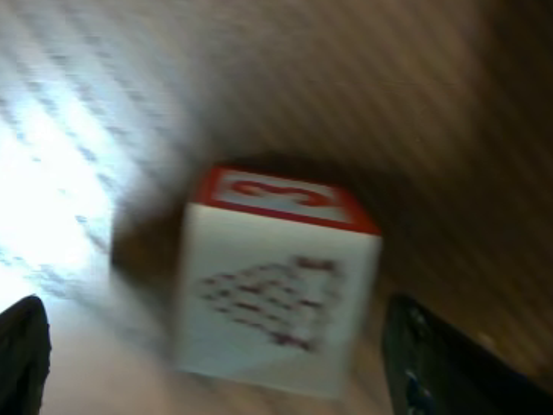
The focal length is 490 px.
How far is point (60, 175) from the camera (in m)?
0.111
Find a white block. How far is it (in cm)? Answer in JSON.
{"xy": [280, 233], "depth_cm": 7.9}
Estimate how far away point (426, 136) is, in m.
0.101
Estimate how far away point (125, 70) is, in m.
0.105
